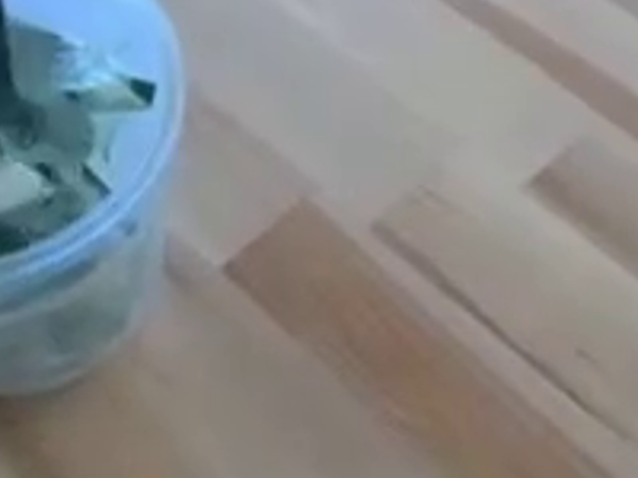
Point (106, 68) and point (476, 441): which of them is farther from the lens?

Point (476, 441)

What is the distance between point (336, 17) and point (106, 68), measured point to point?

About 5.7 inches

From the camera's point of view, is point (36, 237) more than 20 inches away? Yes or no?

No

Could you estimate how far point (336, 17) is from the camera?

About 14.8 inches

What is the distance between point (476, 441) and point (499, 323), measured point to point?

About 1.5 inches

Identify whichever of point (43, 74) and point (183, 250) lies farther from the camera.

Point (183, 250)

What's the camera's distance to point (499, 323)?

About 12.2 inches

